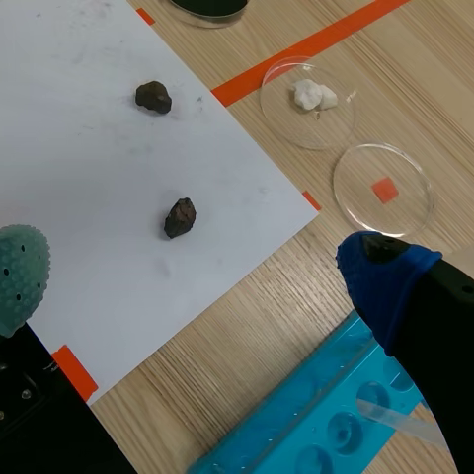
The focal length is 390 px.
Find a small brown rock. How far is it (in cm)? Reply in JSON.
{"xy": [151, 96], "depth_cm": 29.2}
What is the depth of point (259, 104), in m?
0.327
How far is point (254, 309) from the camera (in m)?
0.270
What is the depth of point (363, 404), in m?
0.246
